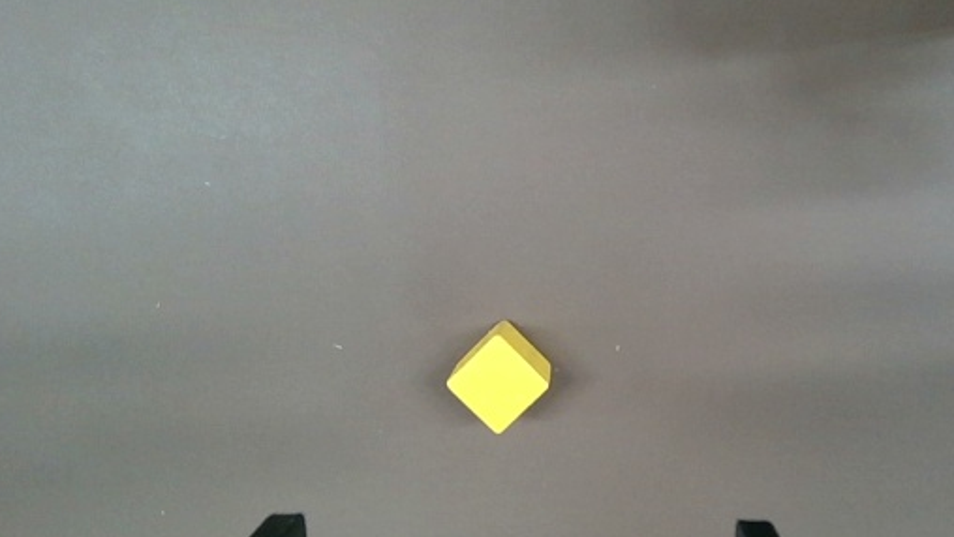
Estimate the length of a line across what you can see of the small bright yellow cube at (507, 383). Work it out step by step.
Physical size ≈ 5.2 cm
Endpoints: (473, 349), (530, 406)
Size in pixels = √((530 - 473)² + (406 - 349)²) = 81 px
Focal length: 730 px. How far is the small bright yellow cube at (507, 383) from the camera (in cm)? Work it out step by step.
Distance = focal length × physical size / size in pixels = 730 × 5.2 / 81 = 46.9 cm
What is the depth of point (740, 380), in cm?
52.1
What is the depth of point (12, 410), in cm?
52.7
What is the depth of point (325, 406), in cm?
52.6
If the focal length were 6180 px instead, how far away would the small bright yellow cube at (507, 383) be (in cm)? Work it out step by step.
Distance = focal length × physical size / size in pixels = 6180 × 5.2 / 81 = 396.7 cm
